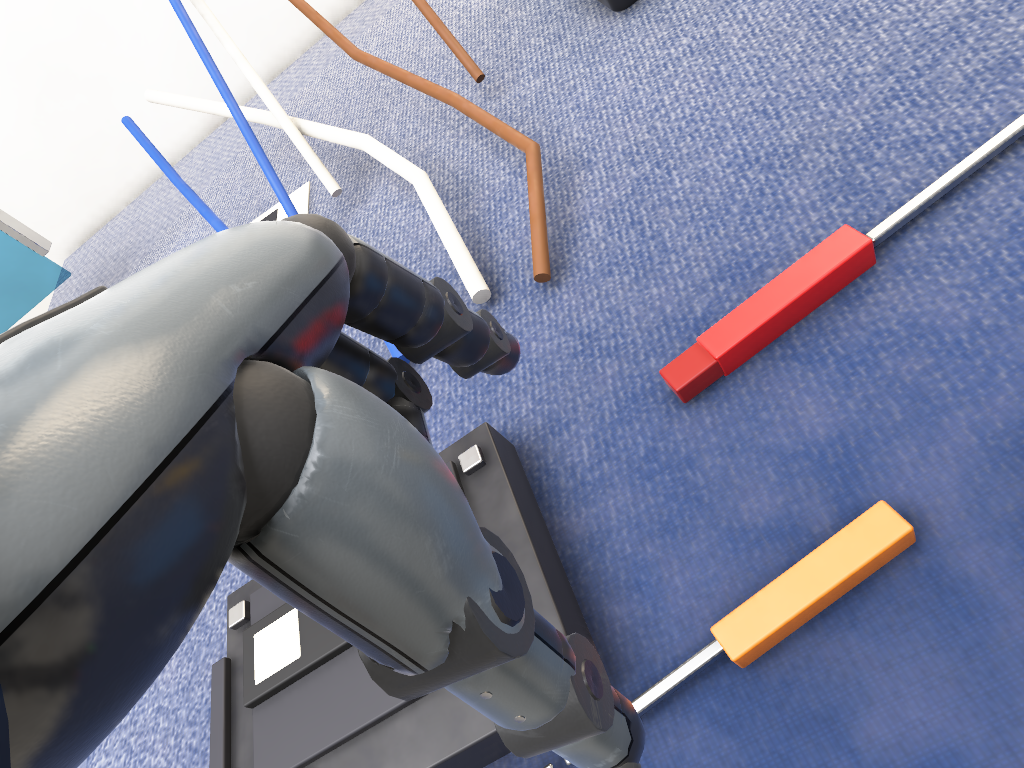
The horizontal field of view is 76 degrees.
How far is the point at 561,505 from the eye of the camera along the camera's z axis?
489 millimetres

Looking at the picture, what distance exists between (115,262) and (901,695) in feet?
4.94

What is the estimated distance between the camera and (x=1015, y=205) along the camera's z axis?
16.80 inches

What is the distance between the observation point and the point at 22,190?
146.4 centimetres

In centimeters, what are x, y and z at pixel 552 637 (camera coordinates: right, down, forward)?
(0.7, 4.7, 12.0)

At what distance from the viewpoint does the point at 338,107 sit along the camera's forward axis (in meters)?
1.15

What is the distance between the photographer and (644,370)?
0.51m

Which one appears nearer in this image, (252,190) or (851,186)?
(851,186)

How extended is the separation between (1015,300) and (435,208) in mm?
507

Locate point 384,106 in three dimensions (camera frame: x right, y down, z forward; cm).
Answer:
(-20.4, -44.5, 104.6)

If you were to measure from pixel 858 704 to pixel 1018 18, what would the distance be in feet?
1.70

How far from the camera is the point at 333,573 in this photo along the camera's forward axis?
8.7 centimetres

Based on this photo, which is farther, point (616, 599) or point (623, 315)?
point (623, 315)

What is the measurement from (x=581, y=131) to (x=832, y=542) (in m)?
0.53

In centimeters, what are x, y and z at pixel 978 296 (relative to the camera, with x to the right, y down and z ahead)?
(29.3, -5.5, 40.9)

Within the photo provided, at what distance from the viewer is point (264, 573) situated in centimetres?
8.7

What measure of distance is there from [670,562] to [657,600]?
0.03 metres

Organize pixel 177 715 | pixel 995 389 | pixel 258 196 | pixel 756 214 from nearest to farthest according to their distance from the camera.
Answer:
pixel 995 389, pixel 756 214, pixel 177 715, pixel 258 196

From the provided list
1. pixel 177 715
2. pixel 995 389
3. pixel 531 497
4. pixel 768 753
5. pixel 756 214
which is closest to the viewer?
pixel 768 753

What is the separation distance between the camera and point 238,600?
1.817 feet

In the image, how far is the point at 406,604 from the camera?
0.09 m

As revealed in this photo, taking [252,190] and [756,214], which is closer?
[756,214]

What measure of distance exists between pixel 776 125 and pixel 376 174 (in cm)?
56.4
